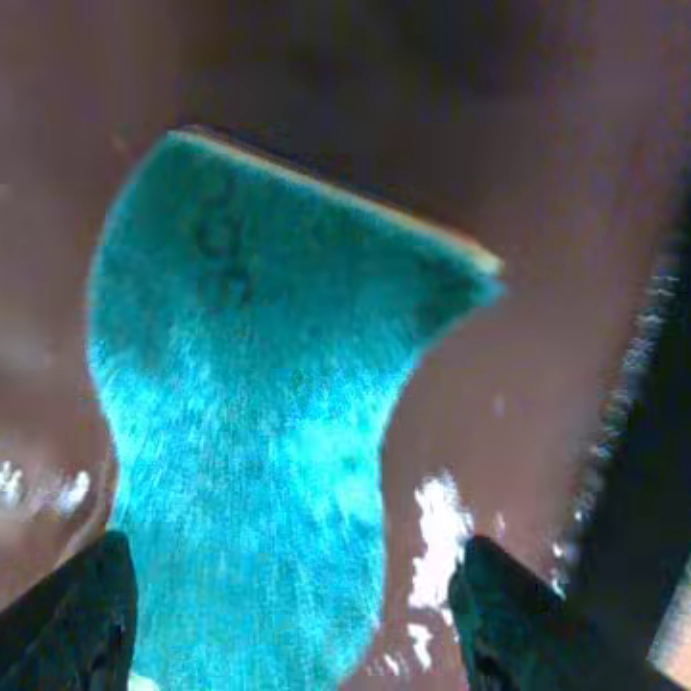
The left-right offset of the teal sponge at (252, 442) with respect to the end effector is 0.8 cm left.
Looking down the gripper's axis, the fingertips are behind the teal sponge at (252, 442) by 3.5 cm.
